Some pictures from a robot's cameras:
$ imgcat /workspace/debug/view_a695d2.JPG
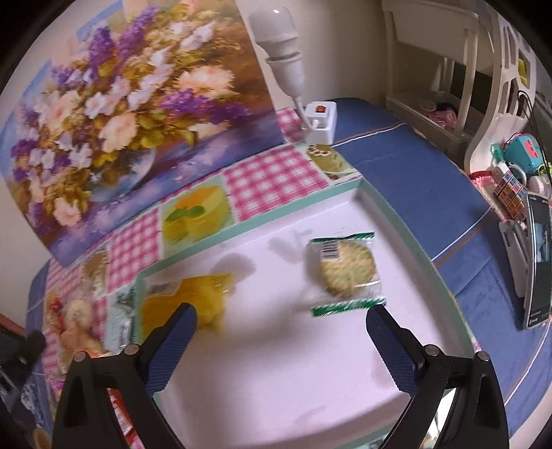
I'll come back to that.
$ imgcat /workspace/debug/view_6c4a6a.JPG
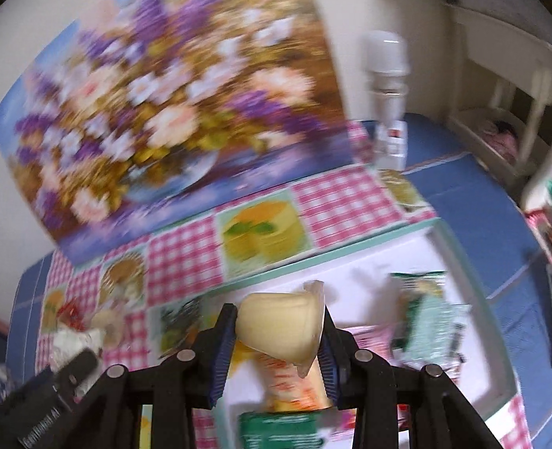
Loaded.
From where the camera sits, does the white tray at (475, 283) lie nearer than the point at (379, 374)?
No.
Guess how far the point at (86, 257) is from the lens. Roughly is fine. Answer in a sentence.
Along the camera's viewing axis, the point at (86, 257) is 38 centimetres out.
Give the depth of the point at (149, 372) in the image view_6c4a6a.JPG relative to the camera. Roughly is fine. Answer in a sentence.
The distance between the lens and the point at (149, 372) in the image view_6c4a6a.JPG is 7 centimetres.
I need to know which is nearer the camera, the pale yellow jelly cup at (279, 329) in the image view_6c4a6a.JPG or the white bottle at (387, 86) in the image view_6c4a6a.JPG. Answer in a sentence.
Looking at the pale yellow jelly cup at (279, 329) in the image view_6c4a6a.JPG and the white bottle at (387, 86) in the image view_6c4a6a.JPG, the camera sits closer to the pale yellow jelly cup.
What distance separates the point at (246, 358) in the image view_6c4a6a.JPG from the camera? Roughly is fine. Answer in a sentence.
Seen from the camera, the point at (246, 358) in the image view_6c4a6a.JPG lies at a depth of 22 centimetres.
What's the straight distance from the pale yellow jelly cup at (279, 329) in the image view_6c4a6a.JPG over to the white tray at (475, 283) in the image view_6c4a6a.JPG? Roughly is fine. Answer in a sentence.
Taking depth into account, the pale yellow jelly cup at (279, 329) in the image view_6c4a6a.JPG and the white tray at (475, 283) in the image view_6c4a6a.JPG are 23 centimetres apart.
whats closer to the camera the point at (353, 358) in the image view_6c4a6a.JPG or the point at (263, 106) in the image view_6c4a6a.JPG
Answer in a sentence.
Comparing how far the point at (353, 358) in the image view_6c4a6a.JPG and the point at (263, 106) in the image view_6c4a6a.JPG are from the camera, the nearer is the point at (353, 358) in the image view_6c4a6a.JPG.
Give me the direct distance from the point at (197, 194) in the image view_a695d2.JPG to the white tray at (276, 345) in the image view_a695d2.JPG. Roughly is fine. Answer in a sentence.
The point at (197, 194) in the image view_a695d2.JPG and the white tray at (276, 345) in the image view_a695d2.JPG are 25 centimetres apart.
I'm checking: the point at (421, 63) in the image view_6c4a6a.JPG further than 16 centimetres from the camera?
Yes.
